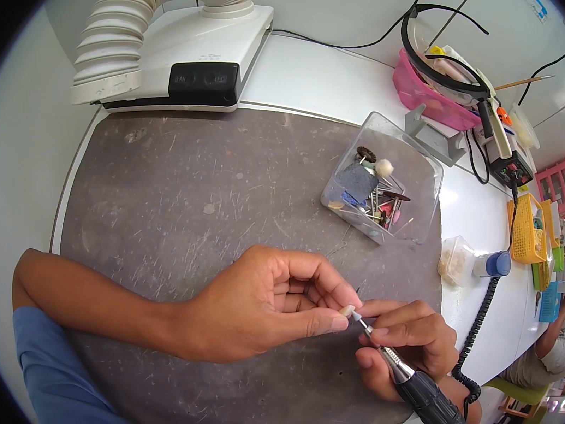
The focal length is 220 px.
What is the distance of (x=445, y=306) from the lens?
201 mm

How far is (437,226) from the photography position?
0.724 ft

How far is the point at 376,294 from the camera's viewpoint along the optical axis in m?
0.195

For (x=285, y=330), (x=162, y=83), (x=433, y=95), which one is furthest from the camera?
(x=433, y=95)

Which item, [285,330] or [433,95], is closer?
[285,330]

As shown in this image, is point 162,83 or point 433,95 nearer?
point 162,83

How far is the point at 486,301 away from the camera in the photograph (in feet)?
0.657

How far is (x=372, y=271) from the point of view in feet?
0.657

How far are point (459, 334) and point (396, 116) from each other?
336 millimetres

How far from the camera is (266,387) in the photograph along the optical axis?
159mm

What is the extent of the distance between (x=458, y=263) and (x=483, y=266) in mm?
44

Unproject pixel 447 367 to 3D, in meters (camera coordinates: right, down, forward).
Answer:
(0.115, 0.110, 0.090)

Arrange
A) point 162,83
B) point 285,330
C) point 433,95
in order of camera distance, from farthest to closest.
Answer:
point 433,95, point 162,83, point 285,330

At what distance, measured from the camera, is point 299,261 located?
143mm

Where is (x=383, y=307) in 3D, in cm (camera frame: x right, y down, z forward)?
(7.5, 7.2, 13.8)

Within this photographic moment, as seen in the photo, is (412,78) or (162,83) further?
(412,78)

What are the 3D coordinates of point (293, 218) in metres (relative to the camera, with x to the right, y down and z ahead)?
(0.010, 0.006, 0.205)

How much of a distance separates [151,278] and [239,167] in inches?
5.48

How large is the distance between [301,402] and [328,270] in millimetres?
154

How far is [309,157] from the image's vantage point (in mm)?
223

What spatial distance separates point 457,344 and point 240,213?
342 mm

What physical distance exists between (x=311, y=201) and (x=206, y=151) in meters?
0.120

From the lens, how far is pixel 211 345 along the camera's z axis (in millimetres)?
105
